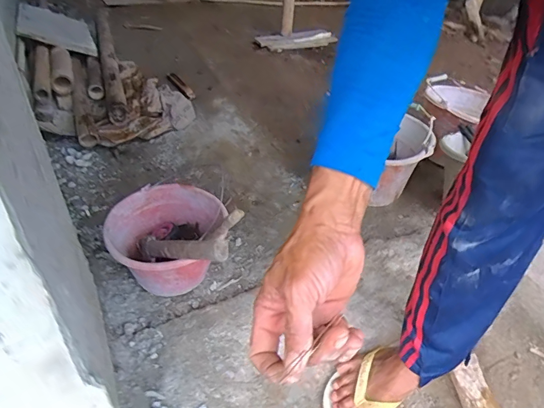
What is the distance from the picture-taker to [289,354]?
31.3 cm

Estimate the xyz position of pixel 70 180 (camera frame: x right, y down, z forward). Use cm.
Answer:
(-62.0, -7.2, 126.0)

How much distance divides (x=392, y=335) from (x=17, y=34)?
81.64 inches

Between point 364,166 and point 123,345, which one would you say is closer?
point 364,166

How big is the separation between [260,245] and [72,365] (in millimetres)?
670

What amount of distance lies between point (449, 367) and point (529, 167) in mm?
393

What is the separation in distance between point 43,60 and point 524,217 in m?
1.728

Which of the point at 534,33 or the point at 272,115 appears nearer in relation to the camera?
the point at 534,33

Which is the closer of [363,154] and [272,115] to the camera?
[363,154]

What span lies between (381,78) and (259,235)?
2.493 feet

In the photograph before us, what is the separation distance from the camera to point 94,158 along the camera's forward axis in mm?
1358

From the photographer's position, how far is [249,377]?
2.440 ft

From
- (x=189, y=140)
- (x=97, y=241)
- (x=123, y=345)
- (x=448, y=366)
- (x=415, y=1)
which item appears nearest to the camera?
(x=415, y=1)

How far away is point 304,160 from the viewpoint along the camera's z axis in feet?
4.238

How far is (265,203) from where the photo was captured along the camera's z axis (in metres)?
1.160

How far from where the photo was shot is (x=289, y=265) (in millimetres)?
323

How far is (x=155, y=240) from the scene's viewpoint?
87.1cm

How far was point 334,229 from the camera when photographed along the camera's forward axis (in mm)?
336

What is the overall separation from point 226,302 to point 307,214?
58.4cm

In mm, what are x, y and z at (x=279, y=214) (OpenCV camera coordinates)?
(21, 29, 1134)

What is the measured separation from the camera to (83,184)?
124.8cm

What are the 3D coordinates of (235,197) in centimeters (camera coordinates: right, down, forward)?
(-10.7, -1.9, 118.5)

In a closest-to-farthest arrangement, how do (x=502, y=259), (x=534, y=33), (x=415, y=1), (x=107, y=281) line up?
1. (x=415, y=1)
2. (x=534, y=33)
3. (x=502, y=259)
4. (x=107, y=281)
